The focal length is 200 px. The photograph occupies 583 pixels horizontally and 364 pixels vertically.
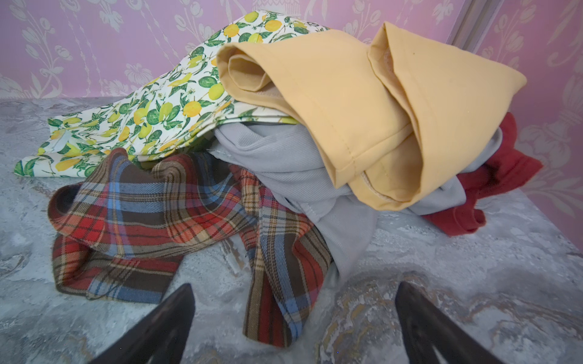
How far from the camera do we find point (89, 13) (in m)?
0.33

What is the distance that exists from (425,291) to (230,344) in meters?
0.15

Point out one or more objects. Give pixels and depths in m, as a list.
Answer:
- lemon cloth [141,120]: 0.262 m
- red cloth [504,164]: 0.178 m
- grey cloth [284,158]: 0.137 m
- yellow cloth [363,103]: 0.125 m

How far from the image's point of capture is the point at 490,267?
17.6cm

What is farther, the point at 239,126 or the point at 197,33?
the point at 197,33

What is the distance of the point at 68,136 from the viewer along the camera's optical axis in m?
0.28

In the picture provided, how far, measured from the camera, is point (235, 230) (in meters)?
0.17

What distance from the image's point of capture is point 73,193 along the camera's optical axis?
0.19 meters

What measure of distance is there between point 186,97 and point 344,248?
24.0 cm

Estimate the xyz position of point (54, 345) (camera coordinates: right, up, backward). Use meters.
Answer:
(-0.170, -0.112, -0.145)

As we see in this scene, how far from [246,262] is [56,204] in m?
0.18

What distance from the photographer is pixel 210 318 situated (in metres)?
0.15

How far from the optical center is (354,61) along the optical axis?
14.0cm

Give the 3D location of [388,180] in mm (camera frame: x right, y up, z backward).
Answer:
(62, -2, -133)

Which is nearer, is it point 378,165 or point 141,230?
point 378,165

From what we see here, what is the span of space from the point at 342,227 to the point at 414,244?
0.08m

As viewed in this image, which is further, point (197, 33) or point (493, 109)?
point (197, 33)

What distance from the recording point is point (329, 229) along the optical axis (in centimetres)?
16.5
